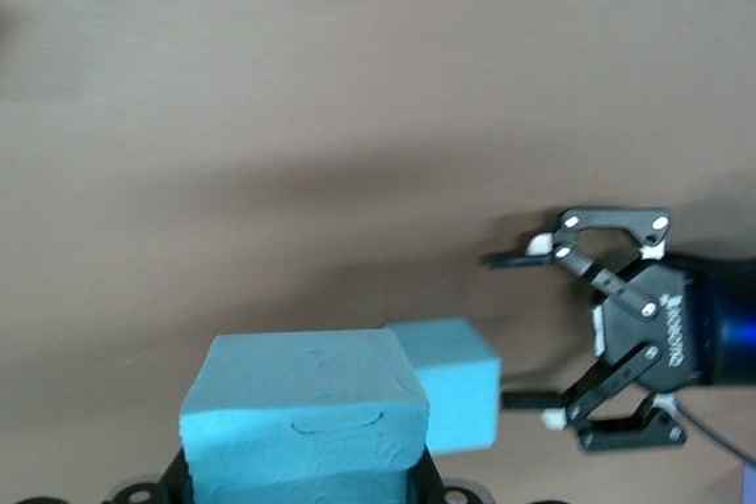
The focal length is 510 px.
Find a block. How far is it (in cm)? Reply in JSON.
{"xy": [457, 366], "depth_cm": 28.7}
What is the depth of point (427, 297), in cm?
35.0
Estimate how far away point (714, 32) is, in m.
0.325
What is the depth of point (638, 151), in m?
0.343
